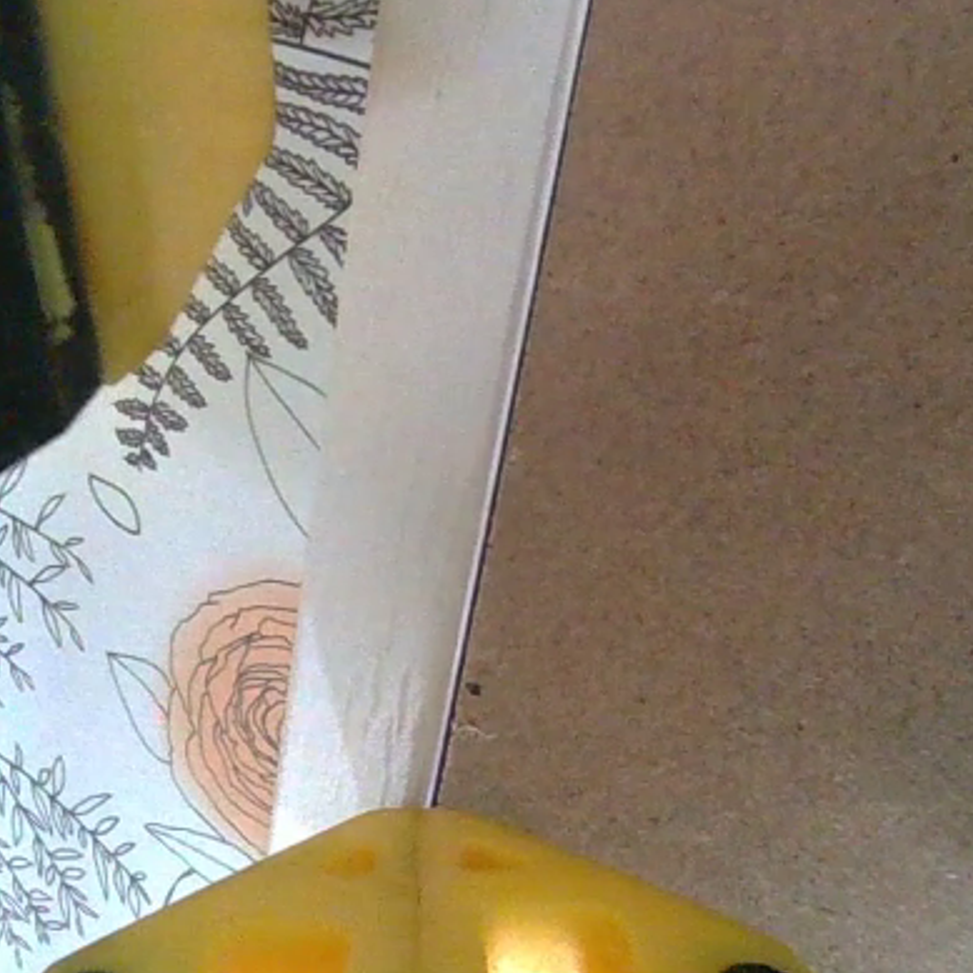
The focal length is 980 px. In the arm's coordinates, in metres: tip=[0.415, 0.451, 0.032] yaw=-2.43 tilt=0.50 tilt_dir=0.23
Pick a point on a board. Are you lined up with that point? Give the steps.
Board: pixel (849, 386)
Spot straight below the gripper: (470, 789)
Gap right in the picture ≈ 0.035 m
Gap up in the picture ≈ 0.045 m
Picture right, in the arm's axes = (cos(yaw), sin(yaw)) = (cos(-2.43), sin(-2.43)) = (-0.757, -0.653)
Picture up, in the arm's axes = (-sin(yaw), cos(yaw)) = (0.653, -0.757)
Move = gap right × picture right + gap up × picture up = 0.035 × (-0.757, -0.653) + 0.045 × (0.653, -0.757) = (0.003, -0.057) m
Target = tip + move = (0.415, 0.451) + (0.003, -0.057) = (0.418, 0.394) m
Distance to move = √(0.003² + (-0.057)²) = 0.057 m
Lined up (within 0.02 m)? 0.057 ≥ 0.02, so no
